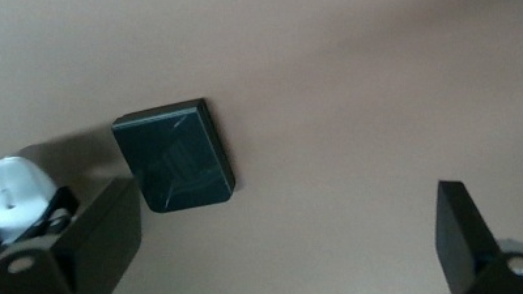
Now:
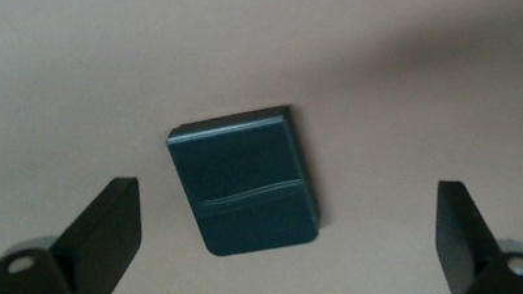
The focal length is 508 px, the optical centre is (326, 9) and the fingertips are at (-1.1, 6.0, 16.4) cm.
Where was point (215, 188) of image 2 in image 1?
[151, 162]
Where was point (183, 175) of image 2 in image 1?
[126, 153]
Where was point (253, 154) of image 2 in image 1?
[178, 136]
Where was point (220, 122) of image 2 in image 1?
[152, 111]
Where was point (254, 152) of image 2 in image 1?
[178, 134]
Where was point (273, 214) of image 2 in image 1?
[197, 182]
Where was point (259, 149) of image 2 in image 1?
[182, 133]
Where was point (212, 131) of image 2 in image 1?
[147, 119]
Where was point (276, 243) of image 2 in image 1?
[200, 203]
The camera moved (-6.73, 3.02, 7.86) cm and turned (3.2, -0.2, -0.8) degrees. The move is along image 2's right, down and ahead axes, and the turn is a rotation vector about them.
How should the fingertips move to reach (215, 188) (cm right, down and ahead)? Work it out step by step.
Match in image 1: (151, 162)
Lens distortion: small
Without the rotation = (151, 162) rotated by (-3.2, 0.2, 0.8) degrees = (147, 191)
Parallax in x = 147 - 215 = -68 px
Pixels from centre = 147 - 326 = -179 px
Depth = (focal length · move right - pixels from centre · move ahead) / parallax = (508 · (-6.73) - (-179) · 7.86) / (-68) = (-3418.84 - (-1406.94)) / (-68) = -2011.9 / (-68) = 29.6 cm
Right of the camera = (x - centre x) · depth / focal length = (215 - 326) · 29.6 / 508 = -6.5 cm
Down from the camera = (y - centre y) · depth / focal length = (188 - 9) · 29.6 / 508 = 10.4 cm
From the fingertips = (right, down, depth) - fingertips = (-6.5, 10.4, 29.6) - (-1.1, 6.0, 16.4) = (-5.4, 4.4, 13.2) cm
Between the fingers? no
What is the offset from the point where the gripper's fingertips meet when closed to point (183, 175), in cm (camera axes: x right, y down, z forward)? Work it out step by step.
Match in image 1: (126, 153)
Lens distortion: small
Without the rotation = (126, 153) rotated by (-3.2, 0.2, 0.8) degrees = (122, 181)
Parallax in x = 122 - 183 = -61 px
Pixels from centre = 122 - 326 = -204 px
Depth = (focal length · move right - pixels from centre · move ahead) / parallax = (508 · (-6.73) - (-204) · 7.86) / (-61) = (-3418.84 - (-1603.44)) / (-61) = -1815.4 / (-61) = 29.8 cm
Right of the camera = (x - centre x) · depth / focal length = (183 - 326) · 29.8 / 508 = -8.4 cm
Down from the camera = (y - centre y) · depth / focal length = (175 - 9) · 29.8 / 508 = 9.7 cm
From the fingertips = (right, down, depth) - fingertips = (-8.4, 9.7, 29.8) - (-1.1, 6.0, 16.4) = (-7.3, 3.7, 13.4) cm
Between the fingers? no
